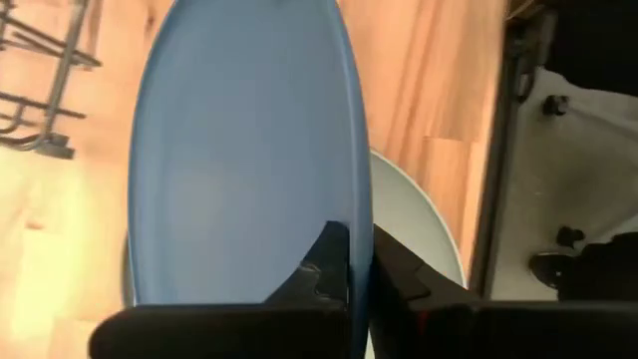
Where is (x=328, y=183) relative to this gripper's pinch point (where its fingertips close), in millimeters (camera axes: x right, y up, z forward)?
(-8, 18, 4)

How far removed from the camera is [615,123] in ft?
2.93

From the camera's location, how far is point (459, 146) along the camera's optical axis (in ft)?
0.87

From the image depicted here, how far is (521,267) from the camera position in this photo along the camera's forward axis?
3.165ft

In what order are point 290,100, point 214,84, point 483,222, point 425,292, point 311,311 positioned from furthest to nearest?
point 483,222
point 214,84
point 290,100
point 425,292
point 311,311

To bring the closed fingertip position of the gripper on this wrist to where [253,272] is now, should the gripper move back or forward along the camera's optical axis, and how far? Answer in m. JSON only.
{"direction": "forward", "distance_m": 0.043}

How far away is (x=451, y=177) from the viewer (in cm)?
26.5

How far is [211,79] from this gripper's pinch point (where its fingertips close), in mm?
120

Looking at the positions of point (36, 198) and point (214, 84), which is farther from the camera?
point (36, 198)

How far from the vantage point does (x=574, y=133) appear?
953mm

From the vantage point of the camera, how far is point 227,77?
16.3cm

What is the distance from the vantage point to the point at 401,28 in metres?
0.27

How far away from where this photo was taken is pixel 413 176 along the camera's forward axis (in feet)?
0.88

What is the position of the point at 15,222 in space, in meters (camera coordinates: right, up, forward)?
(-0.282, -0.037, 0.294)

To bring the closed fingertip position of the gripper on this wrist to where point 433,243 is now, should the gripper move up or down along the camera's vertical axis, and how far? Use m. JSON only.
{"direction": "down", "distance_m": 0.029}

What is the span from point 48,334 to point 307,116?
0.34 metres

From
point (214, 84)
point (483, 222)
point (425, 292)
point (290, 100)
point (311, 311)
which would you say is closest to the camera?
point (311, 311)

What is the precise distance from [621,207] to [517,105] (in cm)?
100.1

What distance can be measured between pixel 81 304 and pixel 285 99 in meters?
0.29

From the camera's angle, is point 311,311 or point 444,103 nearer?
point 311,311

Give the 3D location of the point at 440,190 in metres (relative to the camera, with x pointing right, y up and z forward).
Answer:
(0.098, -0.007, 0.266)

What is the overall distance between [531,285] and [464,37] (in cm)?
96.5

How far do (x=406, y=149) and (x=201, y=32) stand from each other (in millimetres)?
174

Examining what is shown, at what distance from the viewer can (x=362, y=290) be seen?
0.259ft

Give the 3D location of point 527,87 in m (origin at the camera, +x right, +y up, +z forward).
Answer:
(0.165, 0.076, 0.256)

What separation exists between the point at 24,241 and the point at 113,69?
0.584 ft
